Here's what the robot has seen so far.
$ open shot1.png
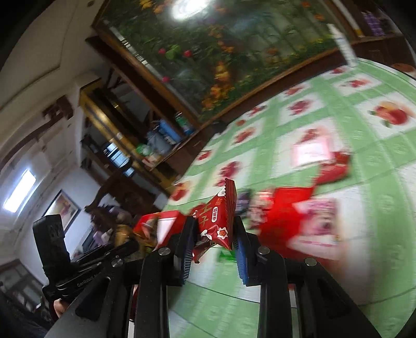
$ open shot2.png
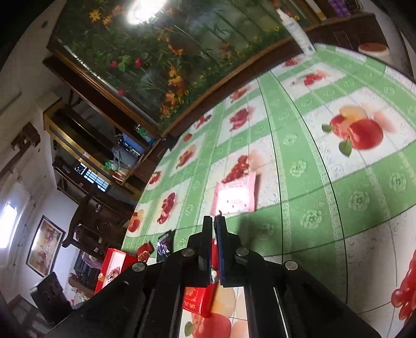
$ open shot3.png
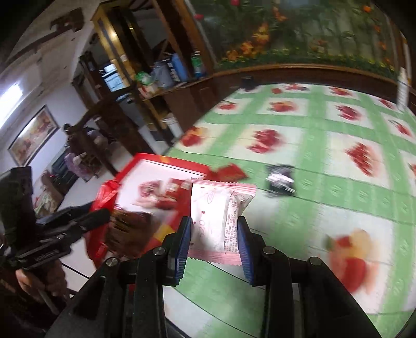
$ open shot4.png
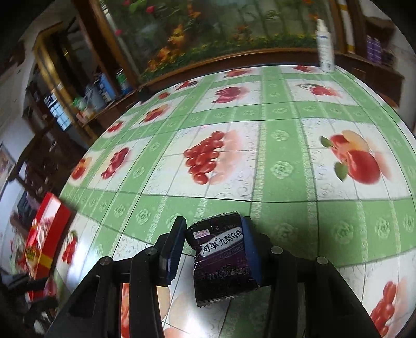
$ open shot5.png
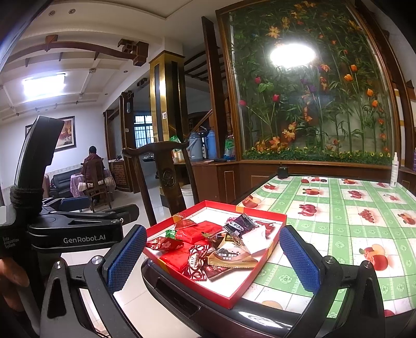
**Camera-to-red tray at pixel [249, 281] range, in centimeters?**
19.9 cm.

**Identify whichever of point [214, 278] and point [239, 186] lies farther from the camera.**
Point [239, 186].

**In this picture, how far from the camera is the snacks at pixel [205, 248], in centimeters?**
24.9 cm.

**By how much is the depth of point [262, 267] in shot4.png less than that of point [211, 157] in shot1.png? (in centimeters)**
50.7 cm.

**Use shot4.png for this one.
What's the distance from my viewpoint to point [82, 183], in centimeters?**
30.0 cm.

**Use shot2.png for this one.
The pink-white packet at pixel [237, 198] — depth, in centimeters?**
20.2 cm.

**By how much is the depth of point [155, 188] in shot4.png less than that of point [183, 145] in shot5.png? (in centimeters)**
71.9 cm.

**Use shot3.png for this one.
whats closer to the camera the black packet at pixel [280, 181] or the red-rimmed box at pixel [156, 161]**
The black packet.

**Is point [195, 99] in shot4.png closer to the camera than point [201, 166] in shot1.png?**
Yes.

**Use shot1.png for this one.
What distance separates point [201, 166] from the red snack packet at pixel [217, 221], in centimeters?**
47.8 cm.

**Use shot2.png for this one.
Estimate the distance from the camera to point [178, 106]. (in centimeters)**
129.4 cm.

